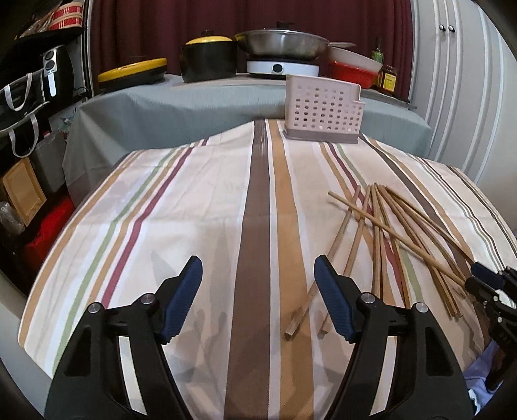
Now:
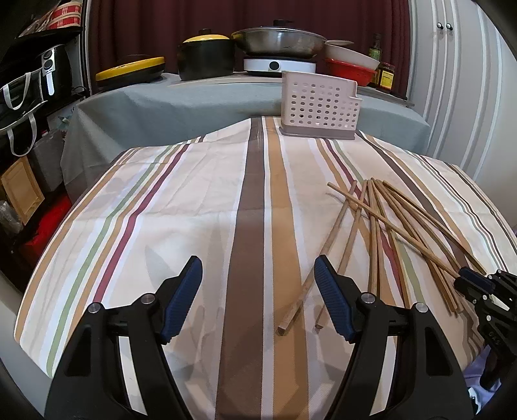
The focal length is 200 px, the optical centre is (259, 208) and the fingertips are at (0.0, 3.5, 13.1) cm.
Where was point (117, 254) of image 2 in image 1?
[123, 259]
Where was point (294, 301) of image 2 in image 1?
[300, 307]
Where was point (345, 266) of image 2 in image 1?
[349, 272]
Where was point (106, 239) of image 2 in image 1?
[112, 244]
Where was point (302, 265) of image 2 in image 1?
[308, 272]
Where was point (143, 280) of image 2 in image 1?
[150, 285]
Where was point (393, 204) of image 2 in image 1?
[396, 209]
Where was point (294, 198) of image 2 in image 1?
[298, 203]
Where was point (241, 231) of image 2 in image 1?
[247, 238]
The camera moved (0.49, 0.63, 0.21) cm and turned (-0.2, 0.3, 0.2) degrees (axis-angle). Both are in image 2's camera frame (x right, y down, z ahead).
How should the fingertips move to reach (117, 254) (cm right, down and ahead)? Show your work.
Match in image 1: (123, 259)
Lens distortion: too large to triangulate
Depth ≈ 17.3 cm
Right of the camera ≈ -15.5 cm
Down from the camera ≈ 5.0 cm
From the fingertips = (right, down, depth) − fingertips = (-15.5, 5.0, 17.3) − (0.0, 3.5, 13.1) = (-15.5, 1.5, 4.2) cm
Between the fingers? no
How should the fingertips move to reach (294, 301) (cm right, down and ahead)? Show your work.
Match in image 1: (300, 307)
Lens distortion: too large to triangulate
Depth ≈ 14.8 cm
Right of the camera ≈ 2.9 cm
Down from the camera ≈ 7.5 cm
From the fingertips = (right, down, depth) − fingertips = (2.9, 7.5, 14.8) − (0.0, 3.5, 13.1) = (2.9, 4.0, 1.7) cm
Between the fingers? no
